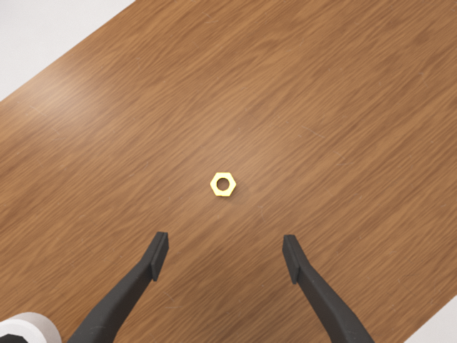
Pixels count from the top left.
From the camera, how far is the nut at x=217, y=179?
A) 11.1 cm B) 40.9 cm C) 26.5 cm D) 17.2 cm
C
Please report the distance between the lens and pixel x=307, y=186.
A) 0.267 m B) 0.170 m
A
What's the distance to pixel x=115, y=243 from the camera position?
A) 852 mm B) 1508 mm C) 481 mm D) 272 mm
D
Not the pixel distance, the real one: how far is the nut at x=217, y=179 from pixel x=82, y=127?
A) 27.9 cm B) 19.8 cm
B
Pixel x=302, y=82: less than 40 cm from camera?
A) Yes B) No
A
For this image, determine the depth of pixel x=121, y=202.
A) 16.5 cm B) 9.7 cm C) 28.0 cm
C
